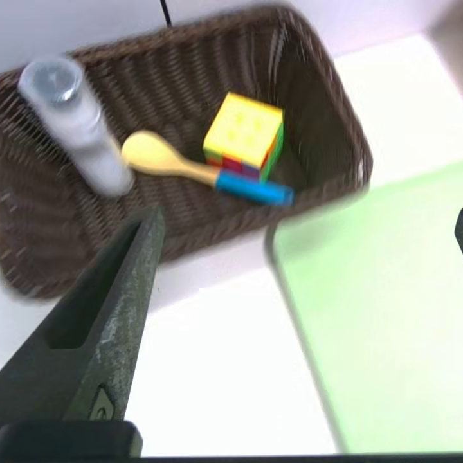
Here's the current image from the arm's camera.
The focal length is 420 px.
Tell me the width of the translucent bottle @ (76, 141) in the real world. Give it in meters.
0.044
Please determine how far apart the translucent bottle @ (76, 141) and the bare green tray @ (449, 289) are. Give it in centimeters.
34.9
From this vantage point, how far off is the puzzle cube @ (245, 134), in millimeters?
370
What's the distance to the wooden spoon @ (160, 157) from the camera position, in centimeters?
42.2
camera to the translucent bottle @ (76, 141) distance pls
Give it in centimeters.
31.0
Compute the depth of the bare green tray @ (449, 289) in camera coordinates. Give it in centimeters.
39.6
